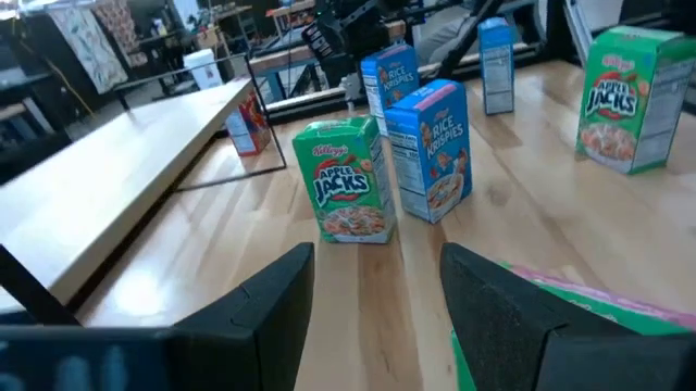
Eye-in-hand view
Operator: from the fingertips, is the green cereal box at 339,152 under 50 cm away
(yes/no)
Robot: Yes.
